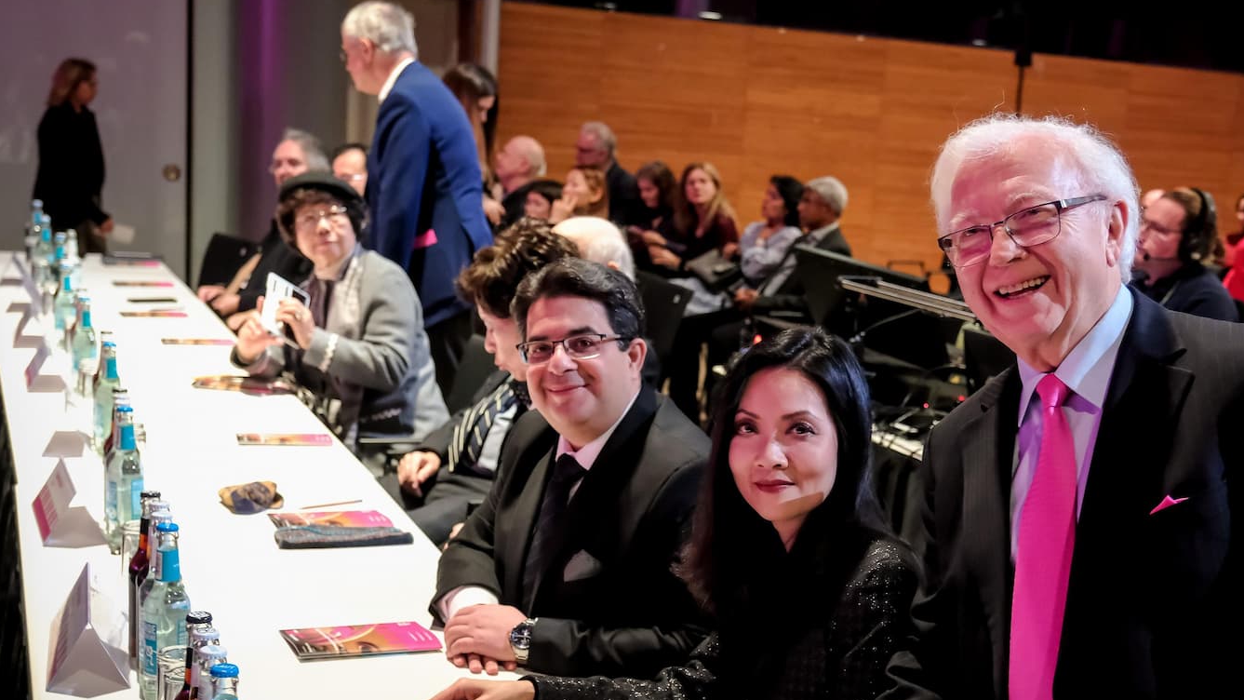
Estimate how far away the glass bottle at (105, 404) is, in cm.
302.3
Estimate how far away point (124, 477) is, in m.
2.436
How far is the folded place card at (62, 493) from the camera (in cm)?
243.8
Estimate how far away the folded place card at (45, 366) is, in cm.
362.5
